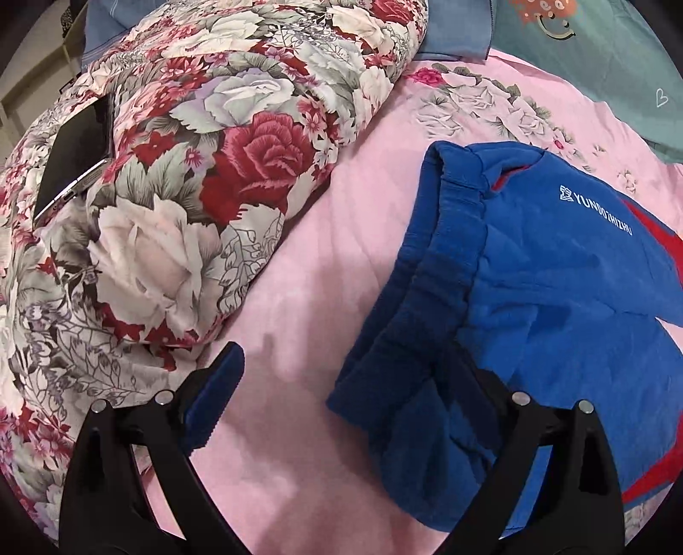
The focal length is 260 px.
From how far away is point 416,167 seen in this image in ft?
0.68

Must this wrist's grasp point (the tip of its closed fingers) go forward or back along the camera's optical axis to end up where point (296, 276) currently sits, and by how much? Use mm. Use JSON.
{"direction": "forward", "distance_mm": 37}

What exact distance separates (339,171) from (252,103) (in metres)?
0.09

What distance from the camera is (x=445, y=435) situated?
94 mm

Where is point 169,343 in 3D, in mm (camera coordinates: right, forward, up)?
(-85, 106, -36)

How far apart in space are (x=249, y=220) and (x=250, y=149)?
0.129 feet

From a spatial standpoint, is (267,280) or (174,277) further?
(267,280)

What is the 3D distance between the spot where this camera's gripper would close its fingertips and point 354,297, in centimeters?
3.4

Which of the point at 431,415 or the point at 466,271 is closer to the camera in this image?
the point at 431,415

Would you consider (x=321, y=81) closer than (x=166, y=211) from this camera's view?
No

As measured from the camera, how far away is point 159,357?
0.10m

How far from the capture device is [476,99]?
9.93 inches

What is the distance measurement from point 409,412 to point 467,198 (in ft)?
0.43

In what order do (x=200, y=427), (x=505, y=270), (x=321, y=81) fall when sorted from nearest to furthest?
(x=200, y=427) → (x=505, y=270) → (x=321, y=81)

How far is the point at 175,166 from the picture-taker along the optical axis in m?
0.10

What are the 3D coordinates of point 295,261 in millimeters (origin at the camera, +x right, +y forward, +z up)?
(-31, 173, 7)

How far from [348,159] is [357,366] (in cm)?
17.1

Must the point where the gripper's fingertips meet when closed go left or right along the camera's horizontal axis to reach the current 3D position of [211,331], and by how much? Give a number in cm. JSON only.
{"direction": "left", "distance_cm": 7.3}

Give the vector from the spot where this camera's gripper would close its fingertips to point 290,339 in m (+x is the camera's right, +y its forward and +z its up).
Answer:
(-0.029, 0.018, -0.005)

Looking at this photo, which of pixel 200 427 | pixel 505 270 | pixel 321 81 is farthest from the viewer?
pixel 321 81

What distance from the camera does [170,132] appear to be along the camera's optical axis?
9.9cm

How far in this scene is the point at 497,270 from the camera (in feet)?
0.42

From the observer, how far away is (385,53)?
19.5 centimetres

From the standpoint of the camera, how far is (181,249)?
105 mm

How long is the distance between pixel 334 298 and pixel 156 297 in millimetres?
100

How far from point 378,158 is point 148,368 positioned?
0.749ft

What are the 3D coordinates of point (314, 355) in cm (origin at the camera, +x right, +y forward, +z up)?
(-1.5, 14.3, -4.7)
